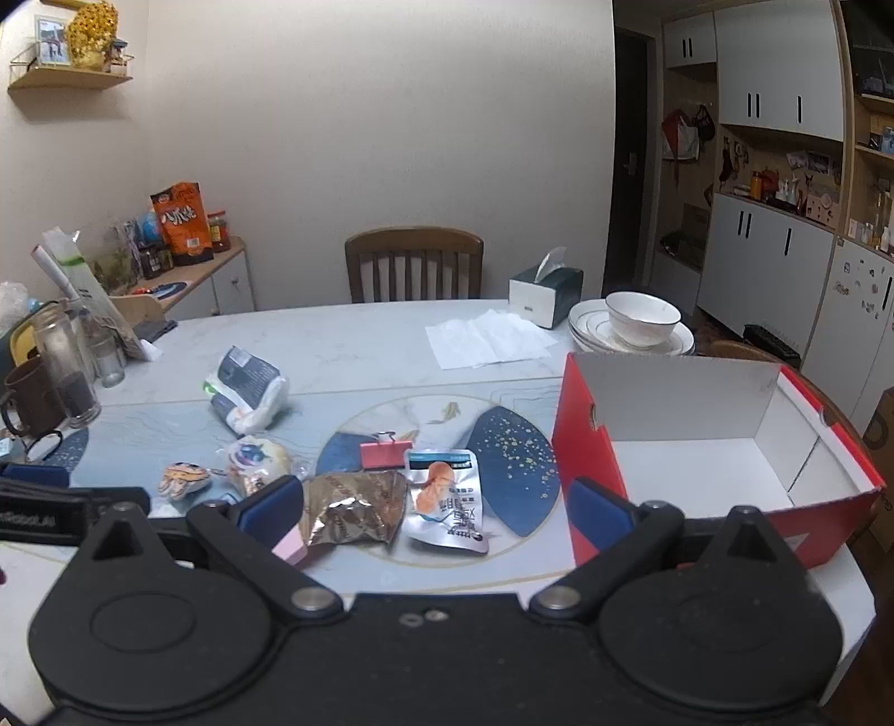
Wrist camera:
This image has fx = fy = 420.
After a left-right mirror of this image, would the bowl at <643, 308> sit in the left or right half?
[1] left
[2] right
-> 1
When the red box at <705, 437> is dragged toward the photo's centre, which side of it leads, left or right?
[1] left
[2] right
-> 1
